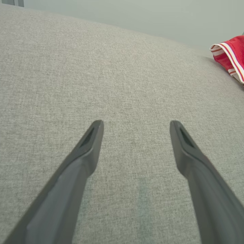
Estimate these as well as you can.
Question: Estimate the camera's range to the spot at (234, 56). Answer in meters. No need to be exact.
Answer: Close to 0.30 metres.

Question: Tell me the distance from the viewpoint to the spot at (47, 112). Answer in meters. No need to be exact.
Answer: Depth: 0.15 metres.

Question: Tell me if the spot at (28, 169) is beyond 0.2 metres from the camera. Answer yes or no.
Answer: No

